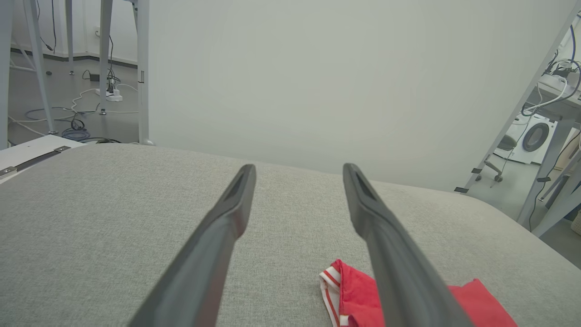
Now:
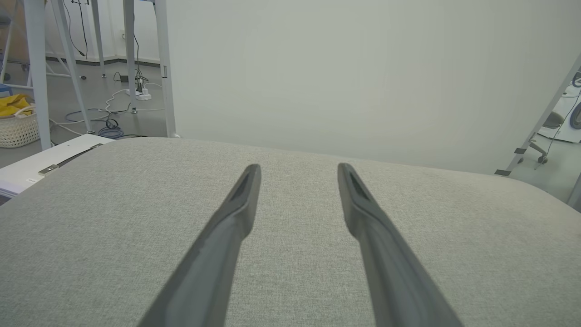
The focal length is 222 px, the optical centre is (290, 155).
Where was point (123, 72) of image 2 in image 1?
[93, 71]
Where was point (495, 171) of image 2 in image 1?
[455, 189]
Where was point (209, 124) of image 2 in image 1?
[186, 132]
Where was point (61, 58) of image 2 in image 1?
[25, 51]
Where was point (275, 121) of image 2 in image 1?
[253, 133]
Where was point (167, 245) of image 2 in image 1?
[139, 257]
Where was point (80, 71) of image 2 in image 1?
[46, 66]
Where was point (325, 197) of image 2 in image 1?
[298, 210]
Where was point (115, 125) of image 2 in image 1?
[81, 126]
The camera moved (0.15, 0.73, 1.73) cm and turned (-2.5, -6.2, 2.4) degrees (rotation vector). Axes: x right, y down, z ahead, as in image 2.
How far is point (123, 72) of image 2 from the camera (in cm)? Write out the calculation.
In image 1: (93, 71)
Lens distortion: too large to triangulate
Estimated depth ≈ 231.7 cm
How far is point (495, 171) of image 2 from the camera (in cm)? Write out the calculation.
In image 1: (455, 189)
Lens distortion: too large to triangulate
Estimated depth ≈ 79.1 cm
